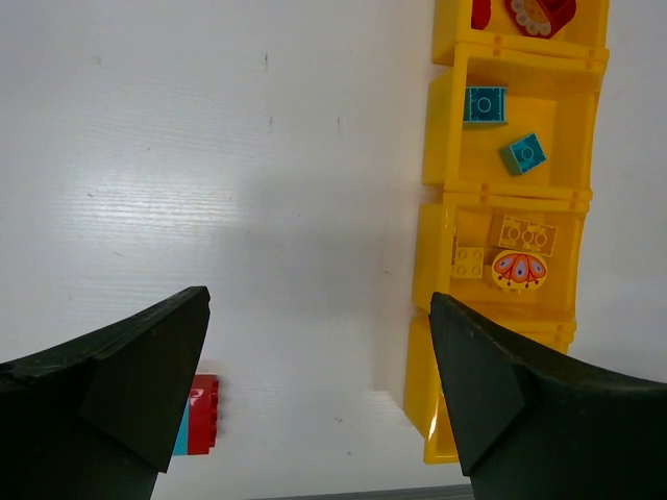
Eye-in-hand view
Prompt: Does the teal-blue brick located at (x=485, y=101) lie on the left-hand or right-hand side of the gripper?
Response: right

